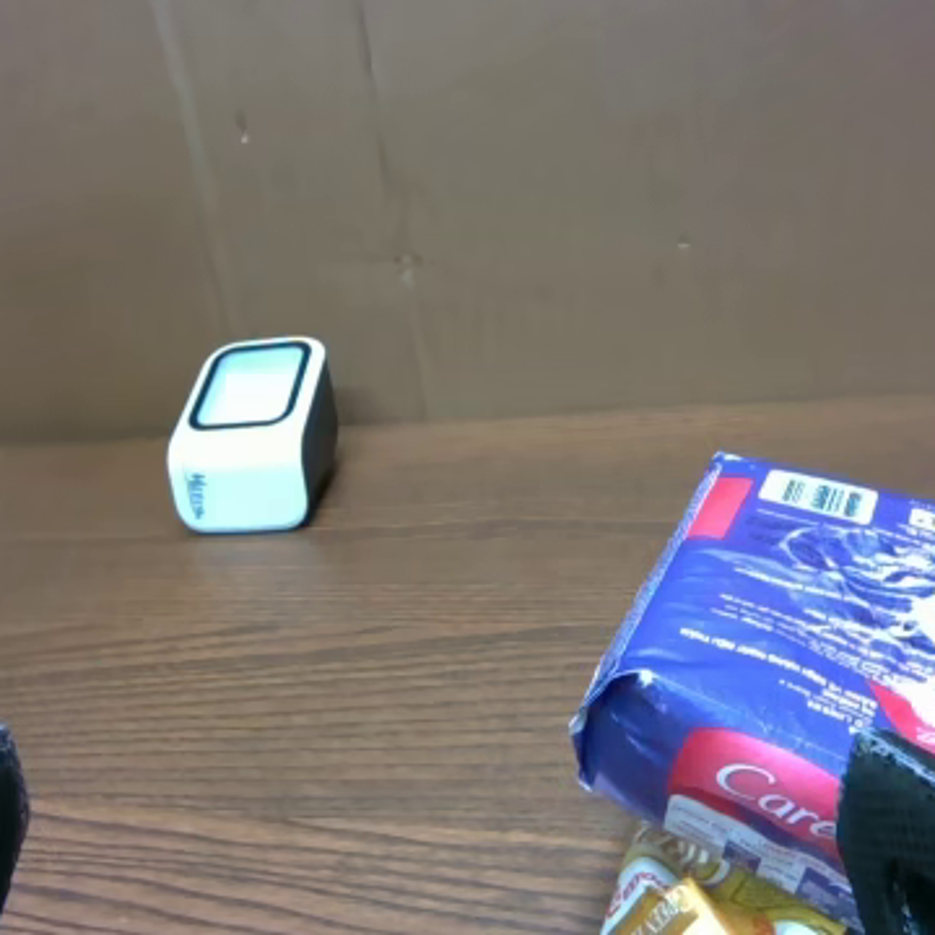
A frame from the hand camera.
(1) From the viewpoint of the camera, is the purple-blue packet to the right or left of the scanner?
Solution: right
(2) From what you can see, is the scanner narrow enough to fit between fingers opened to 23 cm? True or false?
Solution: true
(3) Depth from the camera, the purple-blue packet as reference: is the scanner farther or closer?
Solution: farther
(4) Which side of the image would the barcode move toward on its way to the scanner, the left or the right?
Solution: left
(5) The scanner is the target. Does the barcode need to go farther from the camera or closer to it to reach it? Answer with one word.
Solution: farther
